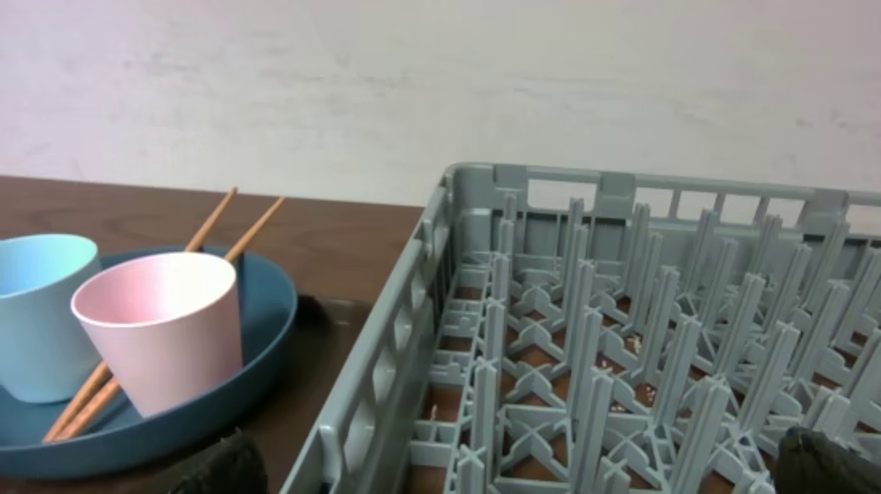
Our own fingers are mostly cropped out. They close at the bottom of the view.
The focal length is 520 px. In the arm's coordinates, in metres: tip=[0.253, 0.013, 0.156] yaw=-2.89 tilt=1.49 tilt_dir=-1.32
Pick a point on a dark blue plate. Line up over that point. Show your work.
Dark blue plate: at (125, 440)
Spot straight below the gripper: below the picture
Gap right in the picture ≈ -0.183 m
Gap up in the picture ≈ 0.113 m
Picture right, in the arm's axes = (cos(yaw), sin(yaw)) = (cos(-2.89), sin(-2.89)) = (-0.969, -0.249)
Picture up, in the arm's axes = (-sin(yaw), cos(yaw)) = (0.249, -0.969)
Move = gap right × picture right + gap up × picture up = -0.183 × (-0.969, -0.249) + 0.113 × (0.249, -0.969) = (0.205, -0.064) m
New position = tip + move = (0.253, 0.013) + (0.205, -0.064) = (0.458, -0.051) m
Distance to move = √(0.205² + (-0.064)²) = 0.215 m
Lined up to begin with (within 0.02 m)? 0.215 ≥ 0.02, so no
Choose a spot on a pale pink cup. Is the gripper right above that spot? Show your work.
Pale pink cup: at (154, 307)
Spot straight below the gripper: below the picture
Gap right in the picture ≈ -0.207 m
Gap up in the picture ≈ 0.191 m
Picture right, in the arm's axes = (cos(yaw), sin(yaw)) = (cos(-2.89), sin(-2.89)) = (-0.969, -0.249)
Picture up, in the arm's axes = (-sin(yaw), cos(yaw)) = (0.249, -0.969)
Move = gap right × picture right + gap up × picture up = -0.207 × (-0.969, -0.249) + 0.191 × (0.249, -0.969) = (0.248, -0.134) m
New position = tip + move = (0.253, 0.013) + (0.248, -0.134) = (0.501, -0.121) m
Distance to move = √(0.248² + (-0.134)²) = 0.282 m
Lined up (within 0.02 m)? 0.282 ≥ 0.02, so no
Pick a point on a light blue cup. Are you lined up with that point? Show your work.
Light blue cup: at (48, 262)
Spot straight below the gripper: below the picture
Gap right in the picture ≈ -0.280 m
Gap up in the picture ≈ 0.212 m
Picture right, in the arm's axes = (cos(yaw), sin(yaw)) = (cos(-2.89), sin(-2.89)) = (-0.969, -0.249)
Picture up, in the arm's axes = (-sin(yaw), cos(yaw)) = (0.249, -0.969)
Move = gap right × picture right + gap up × picture up = -0.280 × (-0.969, -0.249) + 0.212 × (0.249, -0.969) = (0.324, -0.136) m
New position = tip + move = (0.253, 0.013) + (0.324, -0.136) = (0.577, -0.123) m
Distance to move = √(0.324² + (-0.136)²) = 0.351 m
Lined up (within 0.02 m)? 0.351 ≥ 0.02, so no
